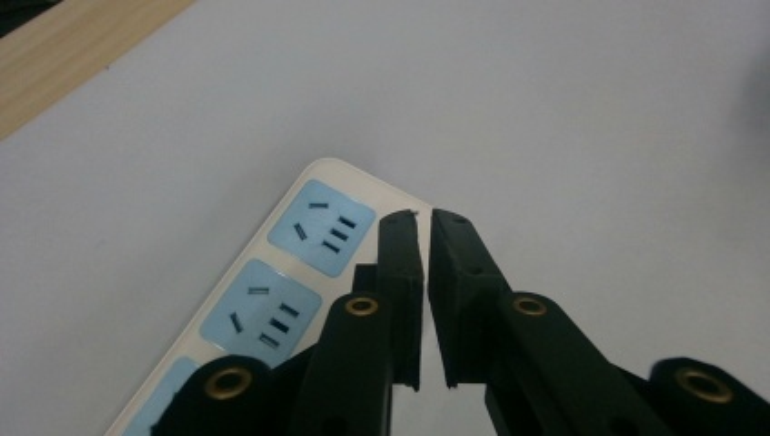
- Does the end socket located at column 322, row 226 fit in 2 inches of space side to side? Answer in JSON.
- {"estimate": true}
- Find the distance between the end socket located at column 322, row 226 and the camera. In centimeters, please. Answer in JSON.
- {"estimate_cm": 16}
